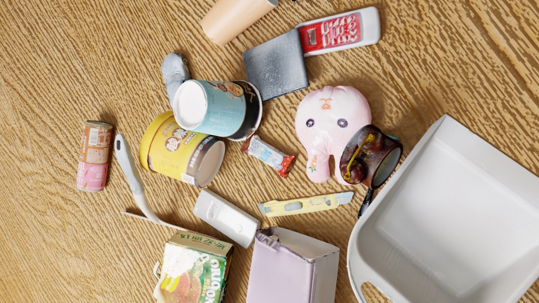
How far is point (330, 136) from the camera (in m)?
0.582
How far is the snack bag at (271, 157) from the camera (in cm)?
67.0
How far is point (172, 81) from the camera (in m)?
0.719
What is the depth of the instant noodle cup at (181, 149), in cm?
69.5
